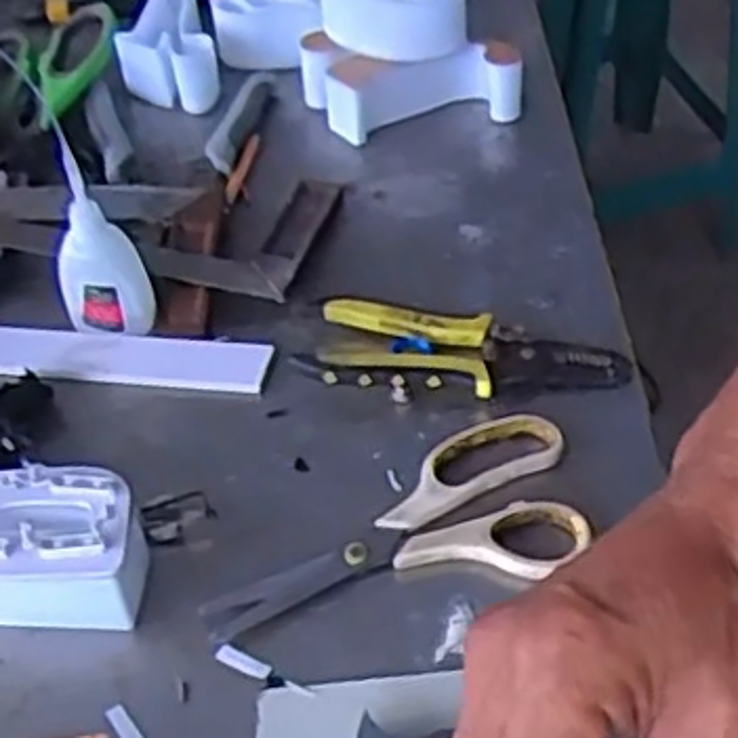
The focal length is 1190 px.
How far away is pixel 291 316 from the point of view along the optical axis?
65.1 cm

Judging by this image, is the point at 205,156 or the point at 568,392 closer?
the point at 568,392

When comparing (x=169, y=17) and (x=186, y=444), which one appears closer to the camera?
(x=186, y=444)

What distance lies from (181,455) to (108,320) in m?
0.090

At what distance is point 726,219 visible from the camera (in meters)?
1.716

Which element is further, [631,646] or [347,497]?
[347,497]

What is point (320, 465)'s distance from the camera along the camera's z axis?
23.35 inches

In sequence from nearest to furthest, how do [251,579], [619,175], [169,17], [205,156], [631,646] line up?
[631,646] < [251,579] < [205,156] < [169,17] < [619,175]

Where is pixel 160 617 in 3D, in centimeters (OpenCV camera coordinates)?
(-9.1, 11.1, 54.1)

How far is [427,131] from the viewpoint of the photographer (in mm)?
792

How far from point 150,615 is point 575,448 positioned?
0.710 feet

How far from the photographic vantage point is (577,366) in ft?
2.046

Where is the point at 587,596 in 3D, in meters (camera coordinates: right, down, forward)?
(0.052, 0.054, 0.273)

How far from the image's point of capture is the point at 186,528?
0.569m

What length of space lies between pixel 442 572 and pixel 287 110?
15.33 inches

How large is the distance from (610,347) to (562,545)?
0.443ft

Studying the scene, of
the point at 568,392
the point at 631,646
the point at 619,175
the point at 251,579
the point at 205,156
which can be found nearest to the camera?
the point at 631,646

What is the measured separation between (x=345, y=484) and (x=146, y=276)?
16.1cm

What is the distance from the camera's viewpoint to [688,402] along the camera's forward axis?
1557 mm

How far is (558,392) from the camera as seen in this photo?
0.611 metres

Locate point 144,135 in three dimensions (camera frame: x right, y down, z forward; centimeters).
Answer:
(-13.8, -14.6, 77.6)

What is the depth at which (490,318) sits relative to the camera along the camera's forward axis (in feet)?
2.099

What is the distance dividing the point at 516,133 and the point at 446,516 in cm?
31.9
